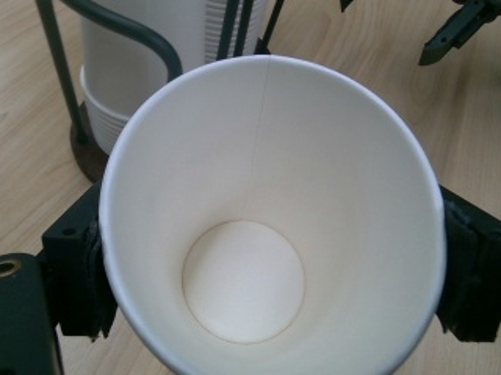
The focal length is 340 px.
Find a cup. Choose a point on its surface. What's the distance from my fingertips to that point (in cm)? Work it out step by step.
Where the fingertips would meet: at (257, 193), depth ≈ 11.2 cm
Cup: at (271, 203), depth ≈ 12.6 cm
Ahead = object depth - fingertip depth = 12.6 - 11.2 = 1.4 cm
Right of the fingertips ≈ 0.7 cm
Down from the fingertips ≈ 0.4 cm
Distance = sqrt(ahead^2 + right^2 + down^2) = sqrt(1.4^2 + 0.7^2 + 0.4^2) = 1.6 cm
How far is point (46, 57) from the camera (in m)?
0.281
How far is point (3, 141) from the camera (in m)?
0.237
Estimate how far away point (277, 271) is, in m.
0.129
